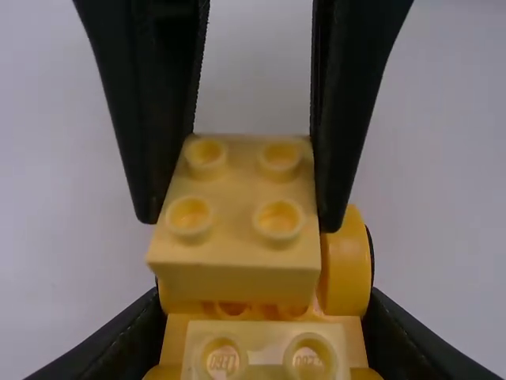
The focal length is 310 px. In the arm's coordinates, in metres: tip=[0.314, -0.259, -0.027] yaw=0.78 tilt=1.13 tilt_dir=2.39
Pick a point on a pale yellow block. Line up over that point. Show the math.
Pale yellow block: pixel (266, 355)
Going straight down, the gripper lands at: (261, 305)
Gap right in the image ≈ 0.003 m
Gap up in the image ≈ -0.020 m
Image right, in the arm's axes = (cos(yaw), sin(yaw)) = (cos(0.78), sin(0.78)) = (0.711, 0.703)
Image up, in the arm's axes = (-sin(yaw), cos(yaw)) = (-0.703, 0.711)
Move = gap right × image right + gap up × image up = 0.003 × (0.711, 0.703) + (-0.020) × (-0.703, 0.711) = (0.016, -0.012) m
Target = tip + move = (0.314, -0.259) + (0.016, -0.012) = (0.330, -0.271) m
Distance to move = √(0.016² + (-0.012)²) = 0.02000 m
Lined up to begin with (within 0.02 m)? 0.02000 ≥ 0.02, so no
